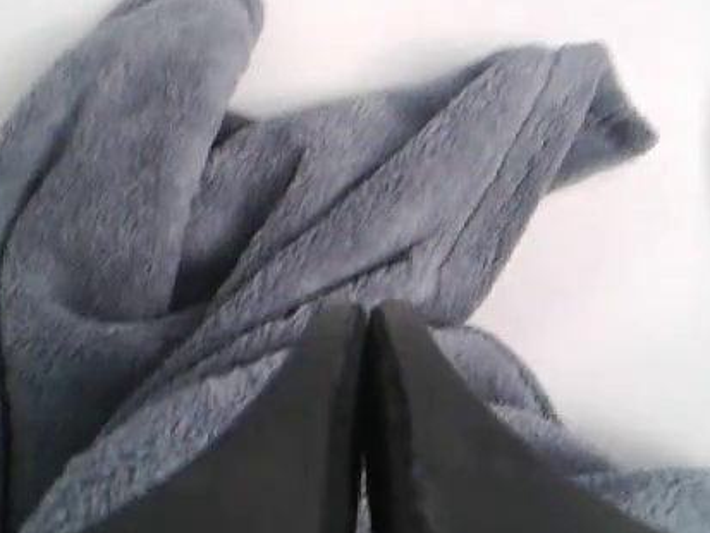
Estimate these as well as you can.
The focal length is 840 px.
The towel at (129,263): left or right of the hand?
Looks like left.
In gripper-forward terms, how far away is the towel at (129,263) from the tips? [m]
Roughly 0.162 metres.
